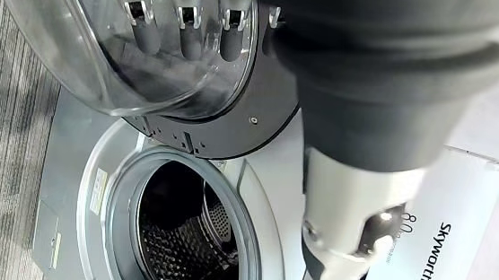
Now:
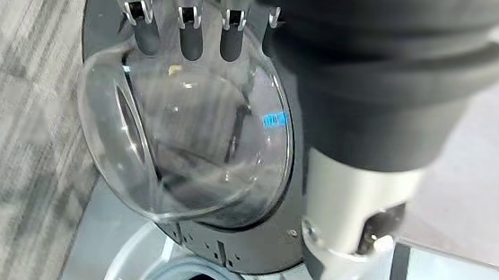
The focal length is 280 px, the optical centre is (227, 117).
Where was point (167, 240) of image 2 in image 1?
[139, 134]
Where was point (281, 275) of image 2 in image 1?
[243, 159]
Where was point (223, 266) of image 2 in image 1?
[191, 153]
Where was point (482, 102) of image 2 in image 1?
out of view
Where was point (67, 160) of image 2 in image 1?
[23, 60]
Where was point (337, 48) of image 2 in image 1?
on the gripper
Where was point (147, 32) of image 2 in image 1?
on the gripper
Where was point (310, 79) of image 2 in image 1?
on the gripper
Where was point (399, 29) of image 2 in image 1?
on the gripper
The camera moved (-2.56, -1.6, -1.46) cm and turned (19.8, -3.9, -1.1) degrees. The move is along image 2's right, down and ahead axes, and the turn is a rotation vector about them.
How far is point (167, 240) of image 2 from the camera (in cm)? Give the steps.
Match in image 1: (139, 134)
Lens distortion: small
Corrected for the turn = (139, 134) rotated by (-19.8, 3.9, 1.1) degrees = (152, 234)
Shift in x = 152 - 167 = -15 px
Pixels from centre = 152 - 227 = -75 px
Depth = (focal length × move right - pixels from centre × move ahead) / shift = (280 × (-2.56) - (-75) × (-1.46)) / (-15) = (-716.8 - 109.5) / (-15) = -826.3 / (-15) = 55.1 cm
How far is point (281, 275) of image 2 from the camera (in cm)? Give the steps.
Match in image 1: (243, 159)
Lens distortion: small
Corrected for the turn = (243, 159) rotated by (-19.8, 3.9, 1.1) degrees = (264, 269)
Shift in x = 264 - 281 = -17 px
Pixels from centre = 264 - 227 = 37 px
Depth = (focal length × move right - pixels from centre × move ahead) / shift = (280 × (-2.56) - 37 × (-1.46)) / (-17) = (-716.8 - (-54.02)) / (-17) = -662.78 / (-17) = 39.0 cm
